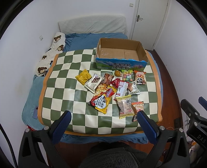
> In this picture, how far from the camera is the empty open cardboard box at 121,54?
597 millimetres
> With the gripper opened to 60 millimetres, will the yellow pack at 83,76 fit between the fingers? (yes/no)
No
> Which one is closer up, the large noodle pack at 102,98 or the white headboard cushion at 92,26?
The large noodle pack
